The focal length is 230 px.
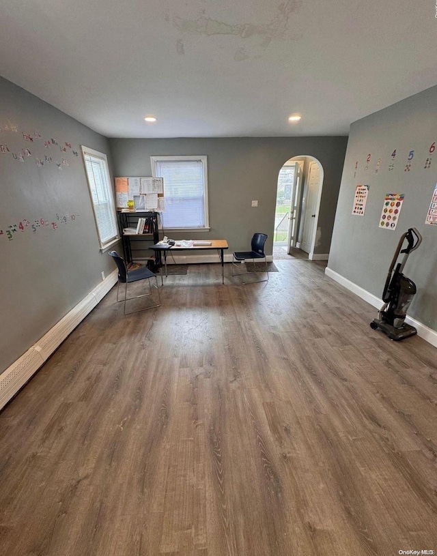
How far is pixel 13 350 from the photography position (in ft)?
6.17

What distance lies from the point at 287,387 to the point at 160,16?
262 centimetres

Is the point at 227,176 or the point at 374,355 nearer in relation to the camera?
the point at 374,355

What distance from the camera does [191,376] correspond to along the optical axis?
78.5 inches

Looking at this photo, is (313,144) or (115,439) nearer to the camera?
(115,439)

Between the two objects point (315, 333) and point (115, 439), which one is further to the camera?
point (315, 333)

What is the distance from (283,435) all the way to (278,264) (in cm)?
386

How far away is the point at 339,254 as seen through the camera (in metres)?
3.92

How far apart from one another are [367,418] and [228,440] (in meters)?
1.00

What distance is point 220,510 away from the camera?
3.76 feet

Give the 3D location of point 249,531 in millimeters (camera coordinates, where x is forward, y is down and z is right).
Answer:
(1073, 1204, 148)

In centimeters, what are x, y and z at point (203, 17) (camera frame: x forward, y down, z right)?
(129, -150, -8)

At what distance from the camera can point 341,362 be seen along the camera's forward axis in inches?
83.7

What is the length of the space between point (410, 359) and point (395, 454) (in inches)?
43.8

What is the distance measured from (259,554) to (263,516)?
5.4 inches

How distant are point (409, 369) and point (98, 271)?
4034 millimetres

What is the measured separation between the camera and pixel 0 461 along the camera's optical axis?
137 centimetres

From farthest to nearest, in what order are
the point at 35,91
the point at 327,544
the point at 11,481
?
the point at 35,91 > the point at 11,481 > the point at 327,544

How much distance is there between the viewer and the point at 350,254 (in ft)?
11.8

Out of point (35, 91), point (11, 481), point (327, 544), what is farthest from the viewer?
point (35, 91)

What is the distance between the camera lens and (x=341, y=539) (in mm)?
1038

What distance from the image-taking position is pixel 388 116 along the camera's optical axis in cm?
275

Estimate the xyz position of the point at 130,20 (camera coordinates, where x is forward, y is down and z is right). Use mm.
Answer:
(1311, -1494, -509)
